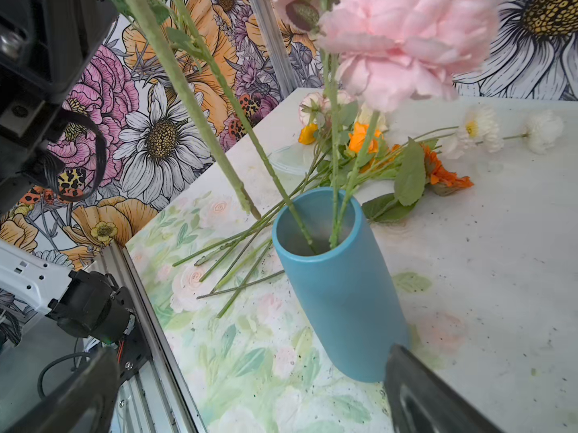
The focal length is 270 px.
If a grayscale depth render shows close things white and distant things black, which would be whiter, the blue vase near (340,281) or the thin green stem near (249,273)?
The blue vase
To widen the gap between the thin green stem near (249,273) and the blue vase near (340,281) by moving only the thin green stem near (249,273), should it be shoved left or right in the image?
Left
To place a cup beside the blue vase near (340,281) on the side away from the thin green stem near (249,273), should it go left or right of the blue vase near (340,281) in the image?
Right
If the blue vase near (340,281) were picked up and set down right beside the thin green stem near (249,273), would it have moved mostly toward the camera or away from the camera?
Away from the camera
